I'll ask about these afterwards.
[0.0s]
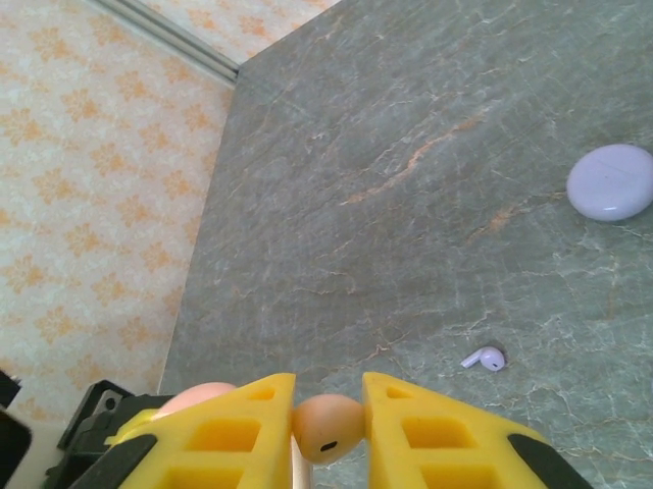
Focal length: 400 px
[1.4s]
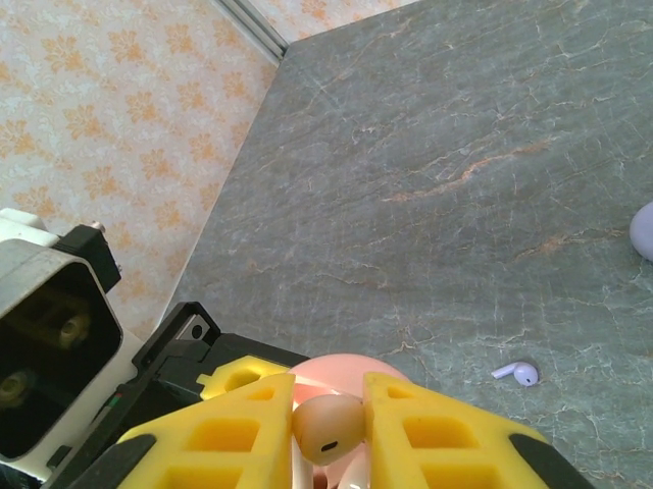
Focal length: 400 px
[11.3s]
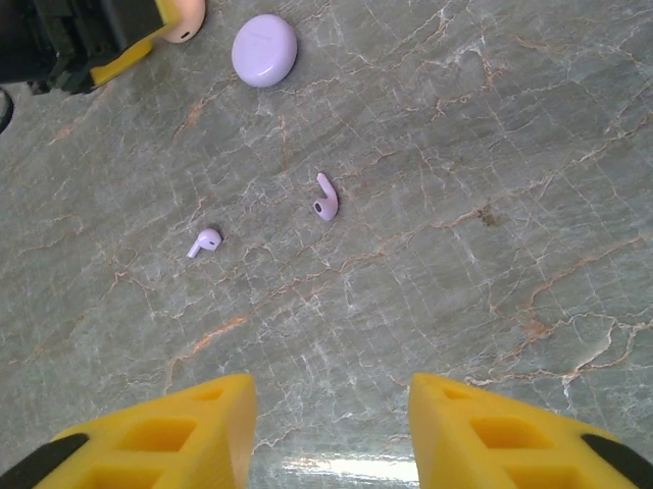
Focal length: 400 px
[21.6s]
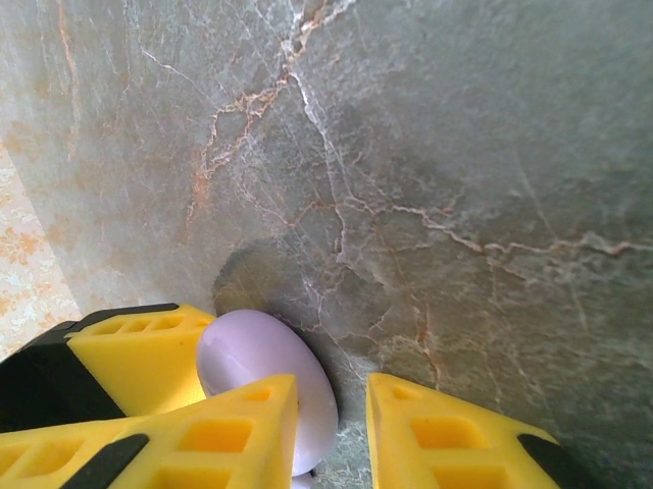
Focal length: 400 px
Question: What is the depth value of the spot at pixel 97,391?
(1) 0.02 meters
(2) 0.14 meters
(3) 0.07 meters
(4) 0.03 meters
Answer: (2) 0.14 meters

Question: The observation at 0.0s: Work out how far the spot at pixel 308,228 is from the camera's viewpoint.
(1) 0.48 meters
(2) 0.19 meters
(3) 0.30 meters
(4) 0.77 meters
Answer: (1) 0.48 meters

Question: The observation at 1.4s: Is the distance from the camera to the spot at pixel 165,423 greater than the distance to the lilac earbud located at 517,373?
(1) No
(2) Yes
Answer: (1) No

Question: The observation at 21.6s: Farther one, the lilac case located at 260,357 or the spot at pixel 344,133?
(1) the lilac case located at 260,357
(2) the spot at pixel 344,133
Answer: (1) the lilac case located at 260,357

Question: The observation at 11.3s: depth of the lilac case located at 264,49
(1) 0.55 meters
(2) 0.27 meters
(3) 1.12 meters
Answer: (2) 0.27 meters

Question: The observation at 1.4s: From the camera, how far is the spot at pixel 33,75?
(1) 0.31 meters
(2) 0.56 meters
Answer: (2) 0.56 meters

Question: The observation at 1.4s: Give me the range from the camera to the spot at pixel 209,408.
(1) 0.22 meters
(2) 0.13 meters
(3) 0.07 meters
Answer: (3) 0.07 meters

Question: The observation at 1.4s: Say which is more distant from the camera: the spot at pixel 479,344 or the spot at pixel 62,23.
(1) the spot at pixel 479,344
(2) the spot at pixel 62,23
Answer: (2) the spot at pixel 62,23

